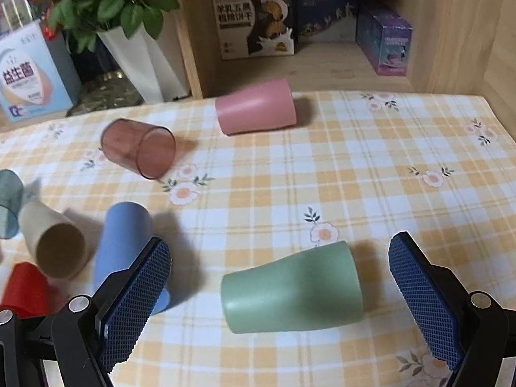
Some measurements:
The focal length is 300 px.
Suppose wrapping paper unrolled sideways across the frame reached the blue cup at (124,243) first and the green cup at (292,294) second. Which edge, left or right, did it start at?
left
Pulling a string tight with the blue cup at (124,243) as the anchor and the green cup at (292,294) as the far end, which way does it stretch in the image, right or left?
right
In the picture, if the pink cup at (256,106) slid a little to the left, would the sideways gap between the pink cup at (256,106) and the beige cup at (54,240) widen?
no
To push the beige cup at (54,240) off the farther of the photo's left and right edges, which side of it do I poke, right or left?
left
